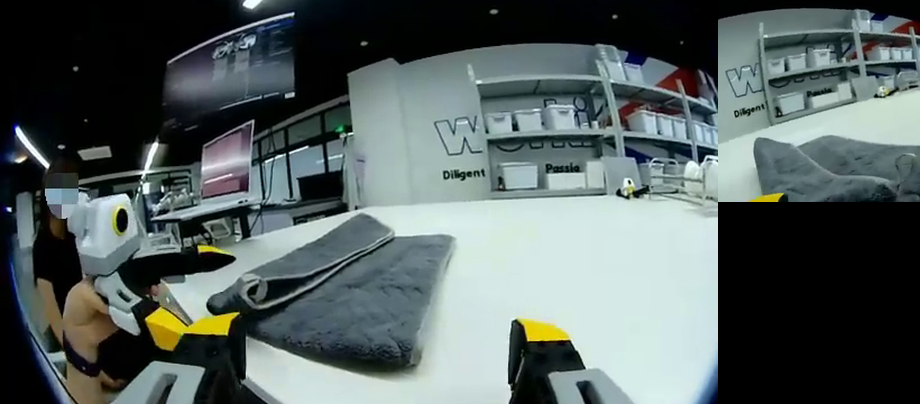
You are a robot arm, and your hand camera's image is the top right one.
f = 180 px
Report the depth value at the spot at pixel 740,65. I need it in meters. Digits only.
2.70
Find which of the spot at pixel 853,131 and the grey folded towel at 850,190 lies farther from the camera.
spot at pixel 853,131
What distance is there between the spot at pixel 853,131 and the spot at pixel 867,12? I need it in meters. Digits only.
3.01
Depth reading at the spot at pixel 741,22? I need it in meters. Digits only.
2.71
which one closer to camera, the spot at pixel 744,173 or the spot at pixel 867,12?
spot at pixel 744,173
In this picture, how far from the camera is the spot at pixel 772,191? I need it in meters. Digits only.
0.19
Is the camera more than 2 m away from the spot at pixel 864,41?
yes
